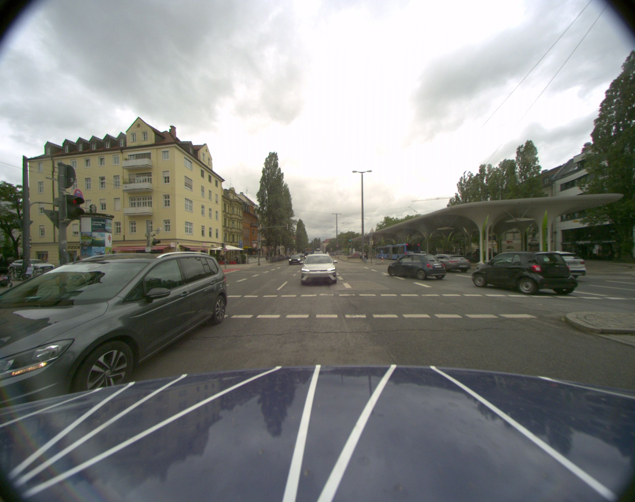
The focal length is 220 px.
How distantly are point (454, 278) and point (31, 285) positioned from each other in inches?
1034

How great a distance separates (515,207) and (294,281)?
25553mm

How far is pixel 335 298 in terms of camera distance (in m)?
8.32

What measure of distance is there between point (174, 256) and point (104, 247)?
67.7ft

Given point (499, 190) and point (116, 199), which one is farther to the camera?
point (499, 190)

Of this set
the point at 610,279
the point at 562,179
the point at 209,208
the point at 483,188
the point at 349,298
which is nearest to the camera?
the point at 349,298

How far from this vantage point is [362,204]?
3564 cm

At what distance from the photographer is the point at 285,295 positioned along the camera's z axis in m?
9.10

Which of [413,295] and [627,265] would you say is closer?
[413,295]

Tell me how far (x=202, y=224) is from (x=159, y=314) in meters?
41.3

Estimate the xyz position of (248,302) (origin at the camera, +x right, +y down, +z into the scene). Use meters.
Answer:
(-2.48, 1.73, 7.89)

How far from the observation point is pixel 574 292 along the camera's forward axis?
9.27 metres

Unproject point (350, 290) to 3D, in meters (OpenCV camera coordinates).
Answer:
(1.41, 1.63, 9.84)

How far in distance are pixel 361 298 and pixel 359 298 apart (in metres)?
0.05

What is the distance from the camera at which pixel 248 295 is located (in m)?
9.48

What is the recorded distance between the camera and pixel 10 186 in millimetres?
38725

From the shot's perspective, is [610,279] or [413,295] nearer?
[413,295]

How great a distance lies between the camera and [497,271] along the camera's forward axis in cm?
875

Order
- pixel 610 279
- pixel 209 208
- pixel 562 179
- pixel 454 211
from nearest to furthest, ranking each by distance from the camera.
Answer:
pixel 610 279 → pixel 454 211 → pixel 209 208 → pixel 562 179

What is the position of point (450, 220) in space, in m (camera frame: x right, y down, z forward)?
(21.99, -5.47, 37.31)

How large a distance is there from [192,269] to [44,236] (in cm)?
5396

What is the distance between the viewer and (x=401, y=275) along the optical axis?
537 inches

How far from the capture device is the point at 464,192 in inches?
2968
